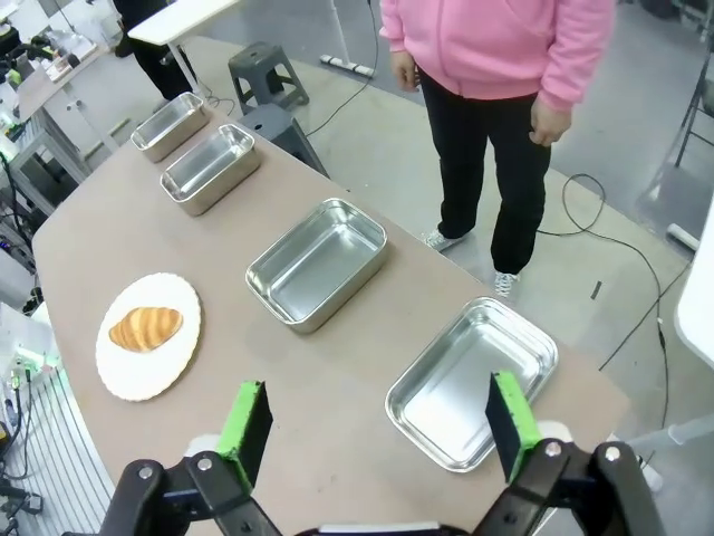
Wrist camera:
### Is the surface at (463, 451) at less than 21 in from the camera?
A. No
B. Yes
B.

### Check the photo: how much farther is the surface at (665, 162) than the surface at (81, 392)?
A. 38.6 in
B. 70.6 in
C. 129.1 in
A.

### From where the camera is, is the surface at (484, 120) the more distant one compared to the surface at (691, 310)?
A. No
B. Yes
B.

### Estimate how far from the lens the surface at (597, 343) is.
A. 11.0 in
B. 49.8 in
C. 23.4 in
B.

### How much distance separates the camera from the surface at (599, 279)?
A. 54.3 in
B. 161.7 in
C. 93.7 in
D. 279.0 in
A.

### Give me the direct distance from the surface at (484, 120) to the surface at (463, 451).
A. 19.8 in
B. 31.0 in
B.

